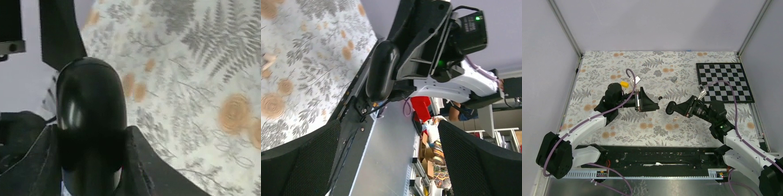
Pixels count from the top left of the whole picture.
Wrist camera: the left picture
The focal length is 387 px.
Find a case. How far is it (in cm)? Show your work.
Position in the image: (91, 118)
Opposite edges: (58, 129), (124, 129)
Apparent span = 124 - 58 = 66 px
True span ≈ 2.2 cm
Depth = focal length · true span / apparent span = 387 · 2.2 / 66 = 12.9 cm
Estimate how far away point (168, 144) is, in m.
0.441
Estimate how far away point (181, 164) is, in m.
0.414
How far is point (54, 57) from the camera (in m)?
0.258
